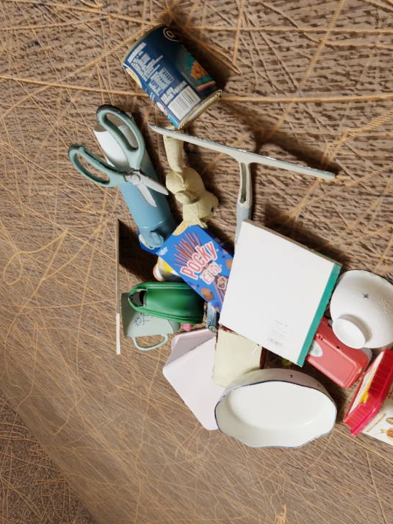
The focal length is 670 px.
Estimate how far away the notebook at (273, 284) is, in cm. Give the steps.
Edges: (296, 241), (253, 342)
Real size parallel to the image plane ≈ 15.8 cm
Size in pixels = √((296 − 253)² + (342 − 241)²) = 110 px
Depth = focal length × real size ÷ size in pixels = 670 × 15.8 ÷ 110 = 96.2 cm
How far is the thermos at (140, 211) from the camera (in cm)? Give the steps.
Edges: (107, 112), (163, 243)
Real size parallel to the image plane ≈ 22.4 cm
Size in pixels = √((163 − 107)² + (243 − 112)²) = 142 px
Depth = focal length × real size ÷ size in pixels = 670 × 22.4 ÷ 142 = 105.7 cm
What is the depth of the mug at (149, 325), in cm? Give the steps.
Edges: (120, 295), (178, 329)
Real size parallel to the image plane ≈ 12.7 cm
Size in pixels = √((178 − 120)² + (329 − 295)²) = 67 px
Depth = focal length × real size ÷ size in pixels = 670 × 12.7 ÷ 67 = 127.0 cm
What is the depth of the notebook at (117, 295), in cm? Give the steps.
Edges: (116, 219), (118, 355)
Real size parallel to the image plane ≈ 25.4 cm
Size in pixels = √((118 − 116)² + (355 − 219)²) = 136 px
Depth = focal length × real size ÷ size in pixels = 670 × 25.4 ÷ 136 = 125.1 cm
